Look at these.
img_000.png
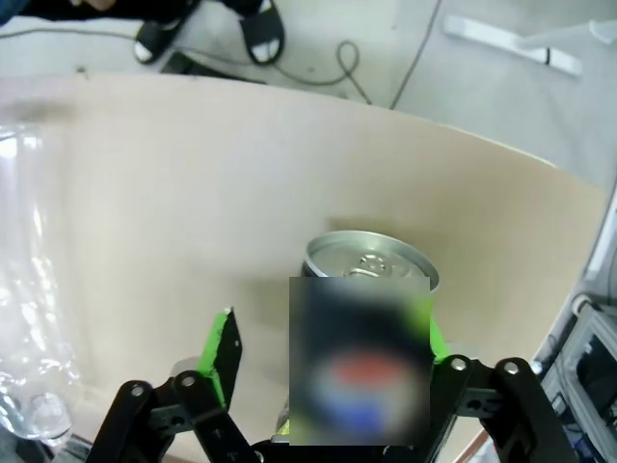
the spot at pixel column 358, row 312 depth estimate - 9.5 cm.
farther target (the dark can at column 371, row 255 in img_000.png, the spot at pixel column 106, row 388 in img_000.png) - The spot at pixel column 106, row 388 in img_000.png.
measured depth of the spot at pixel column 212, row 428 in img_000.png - 8.1 cm.
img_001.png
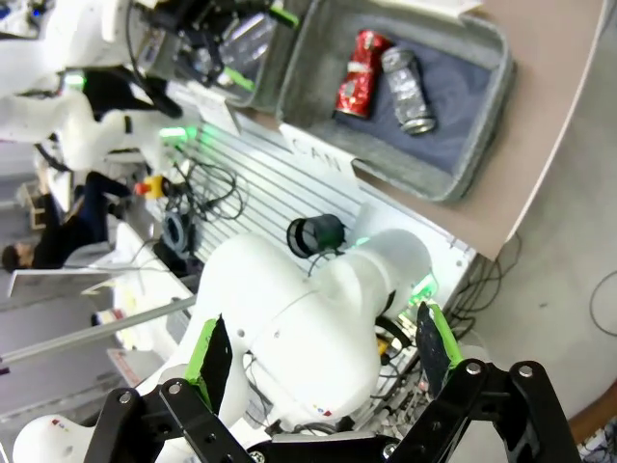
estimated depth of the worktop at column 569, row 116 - 34.7 cm.
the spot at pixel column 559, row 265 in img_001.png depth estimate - 112.1 cm.
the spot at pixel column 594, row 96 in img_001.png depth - 91.8 cm.
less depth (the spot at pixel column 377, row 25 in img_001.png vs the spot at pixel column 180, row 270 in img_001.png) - The spot at pixel column 377, row 25 in img_001.png.
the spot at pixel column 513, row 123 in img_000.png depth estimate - 84.0 cm.
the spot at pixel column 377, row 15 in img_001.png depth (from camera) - 44.6 cm.
